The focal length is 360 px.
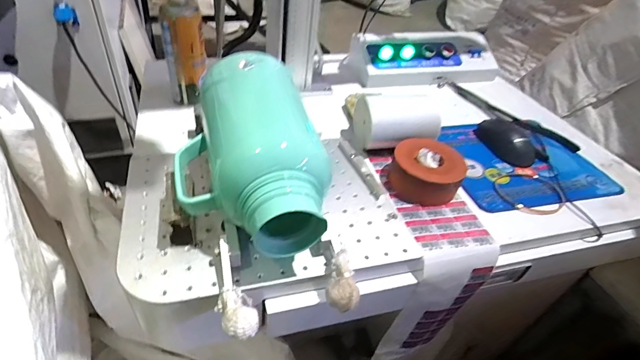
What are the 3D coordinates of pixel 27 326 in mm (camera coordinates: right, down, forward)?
(-387, 195, 451)

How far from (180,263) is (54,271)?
50.1cm

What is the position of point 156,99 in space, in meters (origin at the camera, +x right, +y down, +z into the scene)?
(-0.294, -0.144, 0.624)

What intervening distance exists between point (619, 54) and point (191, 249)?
49.23 inches

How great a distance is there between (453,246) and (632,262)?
0.368 metres

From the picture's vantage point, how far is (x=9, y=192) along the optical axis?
1.688 feet

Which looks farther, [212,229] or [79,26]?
[79,26]

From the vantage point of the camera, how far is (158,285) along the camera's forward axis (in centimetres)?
35.7

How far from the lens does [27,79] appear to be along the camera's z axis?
0.987 metres

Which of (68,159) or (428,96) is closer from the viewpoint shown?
(68,159)

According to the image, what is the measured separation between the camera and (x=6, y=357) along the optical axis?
42.4cm

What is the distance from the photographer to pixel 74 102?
1.070 meters

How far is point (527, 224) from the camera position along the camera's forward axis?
61.0 centimetres

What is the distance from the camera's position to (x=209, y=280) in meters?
0.369

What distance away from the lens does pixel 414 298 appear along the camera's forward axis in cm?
46.4

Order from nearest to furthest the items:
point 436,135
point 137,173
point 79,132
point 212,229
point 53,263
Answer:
point 212,229 < point 137,173 < point 436,135 < point 53,263 < point 79,132

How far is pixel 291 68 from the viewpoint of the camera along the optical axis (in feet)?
2.165

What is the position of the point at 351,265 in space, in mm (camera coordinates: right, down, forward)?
(34, 96, 407)

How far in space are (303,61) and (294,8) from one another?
9.6 cm

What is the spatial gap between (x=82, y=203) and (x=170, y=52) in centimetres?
29.1

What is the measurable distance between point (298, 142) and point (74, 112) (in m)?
1.058

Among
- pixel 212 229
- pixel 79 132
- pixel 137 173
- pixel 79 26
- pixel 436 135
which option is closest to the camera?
pixel 212 229

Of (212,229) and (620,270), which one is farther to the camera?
(620,270)
